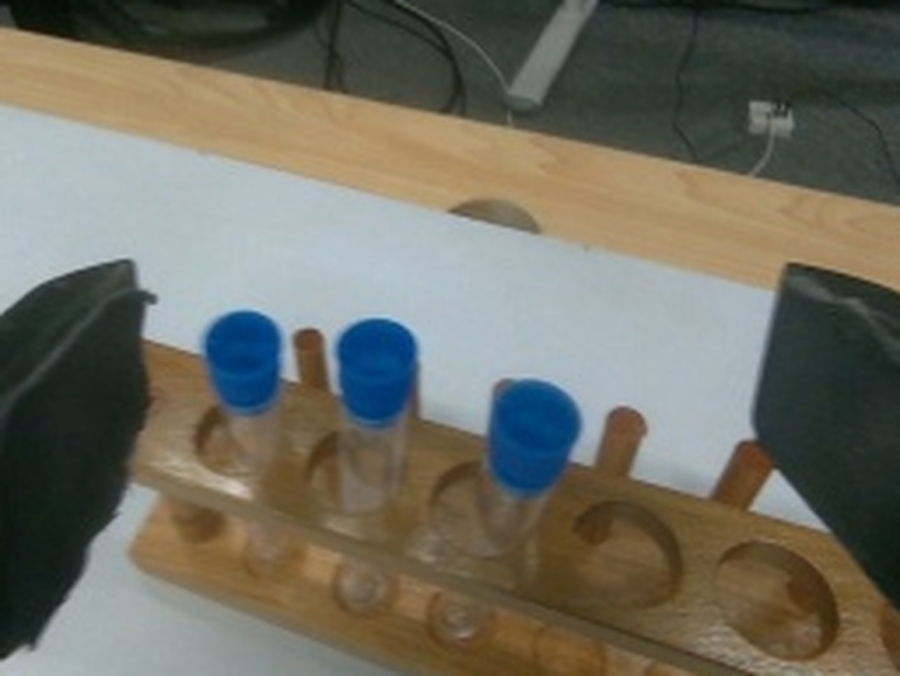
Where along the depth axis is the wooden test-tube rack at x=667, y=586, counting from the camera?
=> ~0.16 m
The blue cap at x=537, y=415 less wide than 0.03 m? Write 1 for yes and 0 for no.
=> 1
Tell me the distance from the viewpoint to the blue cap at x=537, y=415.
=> ~0.14 m
